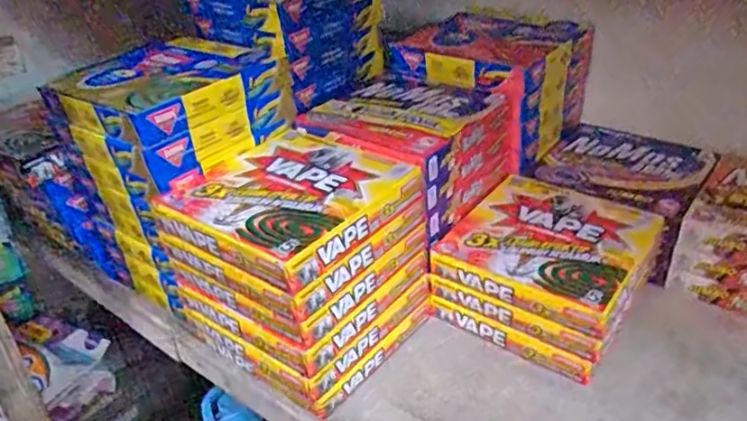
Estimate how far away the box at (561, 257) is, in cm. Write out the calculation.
Opposite edges: (467, 214), (644, 282)
Real size ≈ 14.7 cm
Apparent size = √((644 − 467)² + (282 − 214)²) = 190 px
Focal length ≈ 590 px
Distance = focal length × real size / apparent size = 590 × 14.7 / 190 = 45.6 cm
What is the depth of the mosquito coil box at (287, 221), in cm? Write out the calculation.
Opposite edges: (154, 213), (420, 175)
Real size ≈ 18.5 cm
Apparent size = √((420 − 154)² + (213 − 175)²) = 269 px
Distance = focal length × real size / apparent size = 590 × 18.5 / 269 = 40.6 cm
